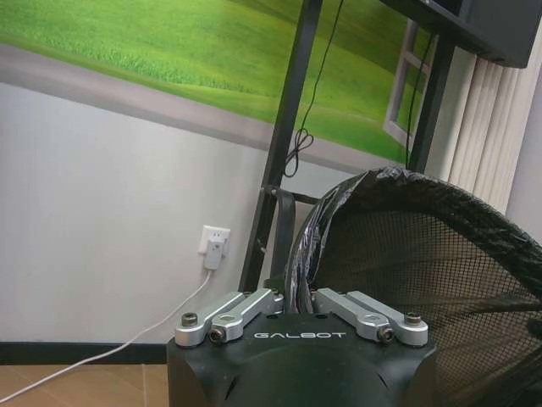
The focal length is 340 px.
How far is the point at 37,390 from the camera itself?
782mm

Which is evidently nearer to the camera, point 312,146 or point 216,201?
point 216,201

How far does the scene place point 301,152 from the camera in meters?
1.073

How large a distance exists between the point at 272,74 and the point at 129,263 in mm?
689

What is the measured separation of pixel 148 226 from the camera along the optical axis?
0.932m

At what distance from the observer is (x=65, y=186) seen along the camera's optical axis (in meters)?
0.842

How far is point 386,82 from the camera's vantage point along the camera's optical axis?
116.2 cm

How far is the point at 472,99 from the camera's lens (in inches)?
45.04

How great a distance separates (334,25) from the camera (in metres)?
1.057

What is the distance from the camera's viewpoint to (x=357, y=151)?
1157 mm

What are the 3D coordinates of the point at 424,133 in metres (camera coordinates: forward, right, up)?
(1.113, 0.513, 0.251)

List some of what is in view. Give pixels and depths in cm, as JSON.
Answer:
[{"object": "black liner", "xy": [315, 228], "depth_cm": 22.2}]

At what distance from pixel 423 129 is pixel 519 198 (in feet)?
1.721

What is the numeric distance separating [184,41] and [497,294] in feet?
3.019

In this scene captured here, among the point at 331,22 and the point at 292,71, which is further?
the point at 331,22

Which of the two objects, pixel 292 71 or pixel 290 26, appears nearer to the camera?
pixel 292 71

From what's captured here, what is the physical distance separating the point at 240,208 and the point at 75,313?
536 mm

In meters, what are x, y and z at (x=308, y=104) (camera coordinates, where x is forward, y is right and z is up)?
(1.062, 0.117, 0.330)
